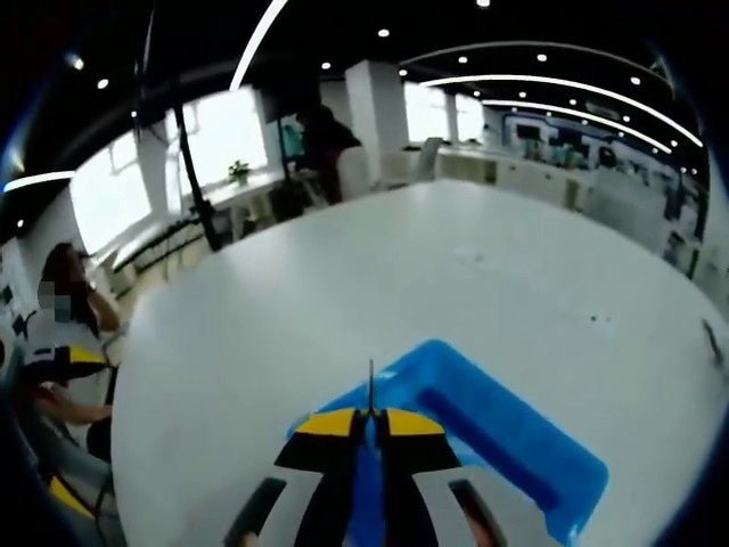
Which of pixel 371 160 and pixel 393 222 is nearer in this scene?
pixel 393 222

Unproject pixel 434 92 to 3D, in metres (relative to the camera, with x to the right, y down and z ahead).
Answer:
(1.363, -4.058, 3.578)

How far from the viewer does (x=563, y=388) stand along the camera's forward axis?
0.158 metres

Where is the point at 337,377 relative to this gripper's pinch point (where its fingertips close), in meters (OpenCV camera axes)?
(-0.032, 0.019, 0.087)

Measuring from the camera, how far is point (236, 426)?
171mm

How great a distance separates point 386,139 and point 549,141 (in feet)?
10.205

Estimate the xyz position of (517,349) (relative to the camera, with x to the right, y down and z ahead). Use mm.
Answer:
(153, 60, 208)

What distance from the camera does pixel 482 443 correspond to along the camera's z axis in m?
0.137

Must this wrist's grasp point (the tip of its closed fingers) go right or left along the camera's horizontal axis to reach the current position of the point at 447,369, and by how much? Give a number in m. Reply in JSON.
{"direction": "right", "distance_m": 0.053}

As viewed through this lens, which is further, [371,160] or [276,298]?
[371,160]

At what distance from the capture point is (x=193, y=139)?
234.5 cm

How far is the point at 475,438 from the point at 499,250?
327 millimetres

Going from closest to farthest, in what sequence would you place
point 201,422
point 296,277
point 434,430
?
point 434,430 → point 201,422 → point 296,277

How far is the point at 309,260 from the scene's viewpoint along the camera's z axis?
0.412 metres

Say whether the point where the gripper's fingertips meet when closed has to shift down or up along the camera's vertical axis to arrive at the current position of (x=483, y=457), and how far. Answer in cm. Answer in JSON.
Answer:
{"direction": "down", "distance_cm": 5.9}

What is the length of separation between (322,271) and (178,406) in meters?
0.284

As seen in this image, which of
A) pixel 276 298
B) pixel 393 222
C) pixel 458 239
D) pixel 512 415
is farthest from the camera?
pixel 393 222

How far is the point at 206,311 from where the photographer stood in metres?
0.322

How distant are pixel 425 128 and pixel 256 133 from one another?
3.112 meters

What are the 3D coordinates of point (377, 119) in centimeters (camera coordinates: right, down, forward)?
(13.9, -250.1, 287.6)

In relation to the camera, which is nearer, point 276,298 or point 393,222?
point 276,298

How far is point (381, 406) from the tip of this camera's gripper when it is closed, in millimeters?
41

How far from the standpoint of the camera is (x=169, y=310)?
341 mm

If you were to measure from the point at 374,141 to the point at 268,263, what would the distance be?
3445mm

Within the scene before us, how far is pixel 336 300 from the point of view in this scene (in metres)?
0.309

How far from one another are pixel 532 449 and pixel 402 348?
15.6 cm

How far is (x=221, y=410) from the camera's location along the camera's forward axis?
0.603ft
